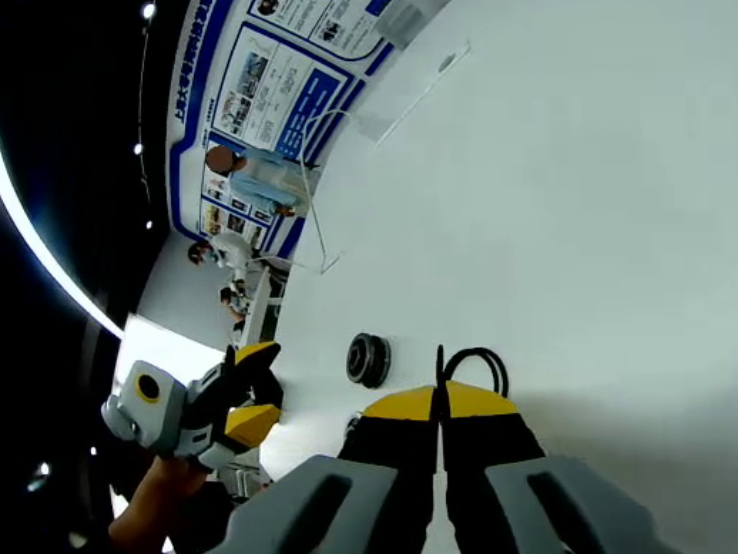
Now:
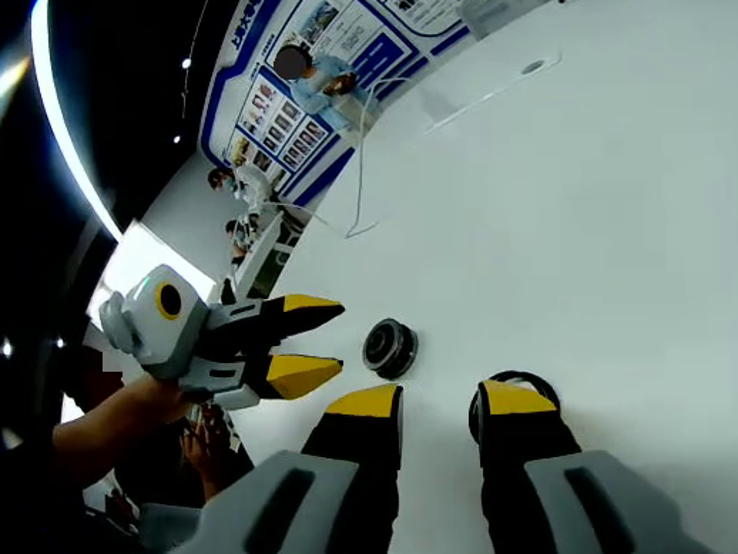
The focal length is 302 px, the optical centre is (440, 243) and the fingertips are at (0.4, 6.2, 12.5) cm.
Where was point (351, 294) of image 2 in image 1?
[332, 322]
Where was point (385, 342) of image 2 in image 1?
[360, 355]
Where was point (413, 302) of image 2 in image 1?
[381, 313]
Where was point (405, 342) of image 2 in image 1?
[376, 351]
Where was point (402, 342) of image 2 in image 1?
[374, 351]
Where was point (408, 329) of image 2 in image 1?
[378, 338]
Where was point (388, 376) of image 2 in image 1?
[372, 385]
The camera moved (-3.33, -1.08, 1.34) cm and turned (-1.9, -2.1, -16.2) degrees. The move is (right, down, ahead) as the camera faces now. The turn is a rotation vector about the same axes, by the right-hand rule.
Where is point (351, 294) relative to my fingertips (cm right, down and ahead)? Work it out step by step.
Same point in image 1: (332, 322)
Lens distortion: too large to triangulate
Depth: about 33.2 cm
Right of the camera: about -10.2 cm
Down from the camera: about 5.8 cm
From the fingertips = (right, down, depth) - fingertips = (-10.2, 5.8, 33.2) - (0.4, 6.2, 12.5) = (-10.6, -0.4, 20.7) cm
Between the fingers? no
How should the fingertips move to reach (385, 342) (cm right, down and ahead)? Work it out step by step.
Same point in image 1: (360, 355)
Lens distortion: too large to triangulate
Depth: about 19.9 cm
Right of the camera: about -3.8 cm
Down from the camera: about 6.9 cm
From the fingertips = (right, down, depth) - fingertips = (-3.8, 6.9, 19.9) - (0.4, 6.2, 12.5) = (-4.2, 0.7, 7.4) cm
Between the fingers? no
